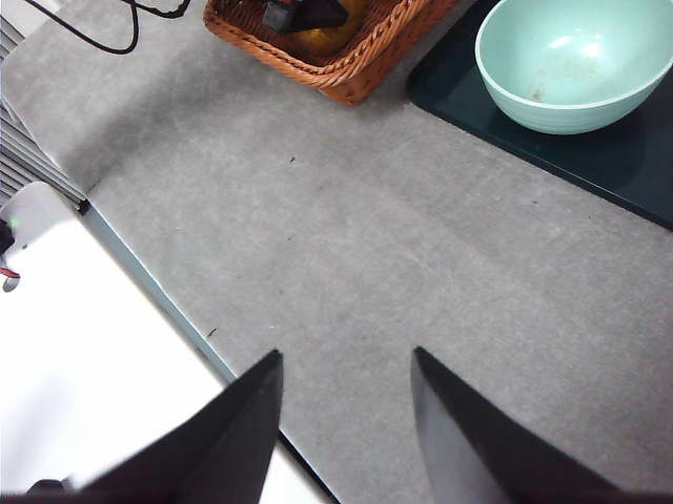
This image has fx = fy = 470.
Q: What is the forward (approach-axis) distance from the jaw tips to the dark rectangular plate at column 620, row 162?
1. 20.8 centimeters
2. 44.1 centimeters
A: 1
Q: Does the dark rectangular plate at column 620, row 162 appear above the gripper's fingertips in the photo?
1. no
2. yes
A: 2
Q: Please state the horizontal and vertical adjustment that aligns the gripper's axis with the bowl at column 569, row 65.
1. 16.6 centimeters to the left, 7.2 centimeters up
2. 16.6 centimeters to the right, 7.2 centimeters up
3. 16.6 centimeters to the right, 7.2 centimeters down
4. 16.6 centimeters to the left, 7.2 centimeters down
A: 2
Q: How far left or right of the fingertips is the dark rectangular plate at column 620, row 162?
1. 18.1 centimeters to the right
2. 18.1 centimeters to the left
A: 1
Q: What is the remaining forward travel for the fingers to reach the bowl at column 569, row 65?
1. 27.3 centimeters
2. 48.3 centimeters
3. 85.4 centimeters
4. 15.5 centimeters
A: 1
